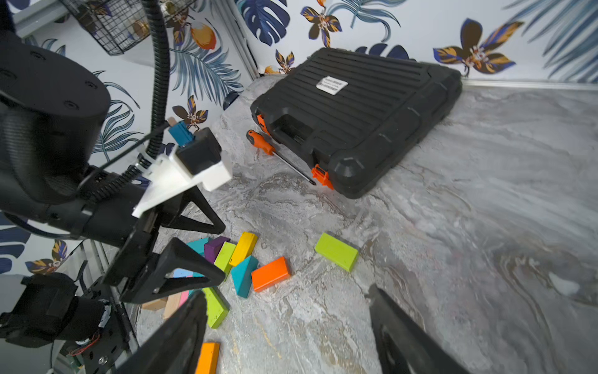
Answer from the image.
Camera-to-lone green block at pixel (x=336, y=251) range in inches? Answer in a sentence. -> The lone green block at pixel (x=336, y=251) has a depth from the camera of 12.4 inches.
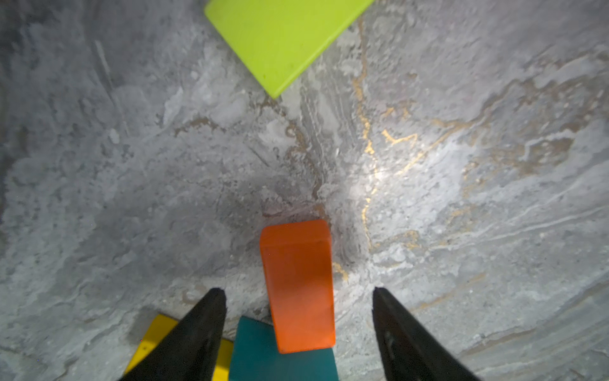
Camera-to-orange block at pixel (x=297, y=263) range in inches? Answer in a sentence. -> The orange block at pixel (x=297, y=263) has a depth from the camera of 3.4 inches.
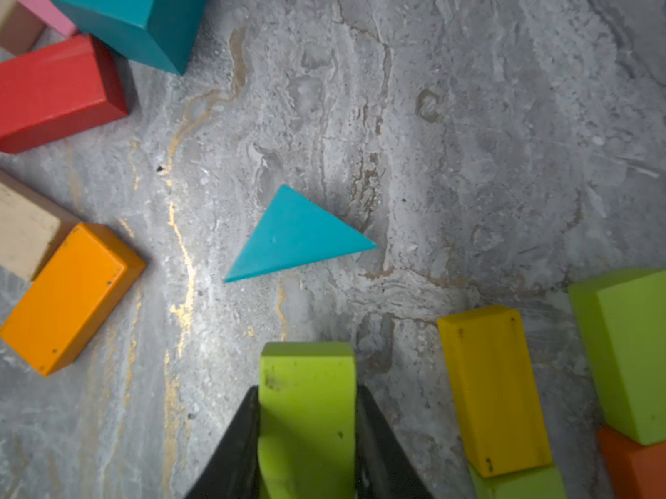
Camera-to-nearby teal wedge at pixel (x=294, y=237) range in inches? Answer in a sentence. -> The nearby teal wedge at pixel (x=294, y=237) has a depth from the camera of 4.0 inches.
